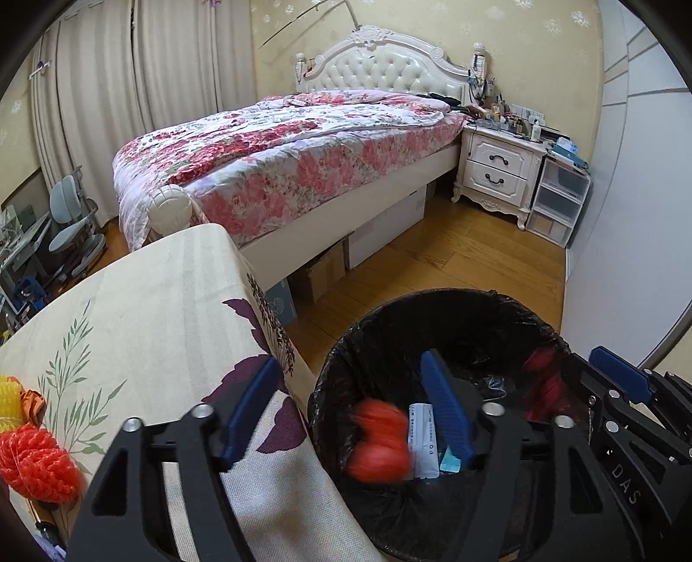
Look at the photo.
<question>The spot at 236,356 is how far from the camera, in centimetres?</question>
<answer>Roughly 15.4 cm</answer>
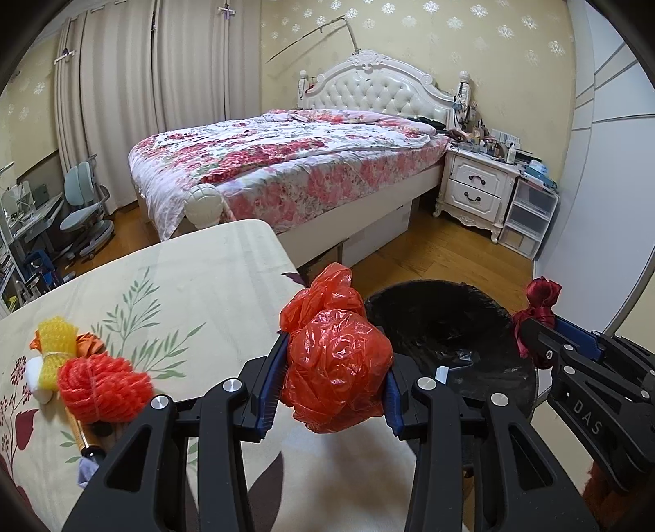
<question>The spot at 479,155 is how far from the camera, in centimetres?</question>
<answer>Roughly 133.5 cm</answer>
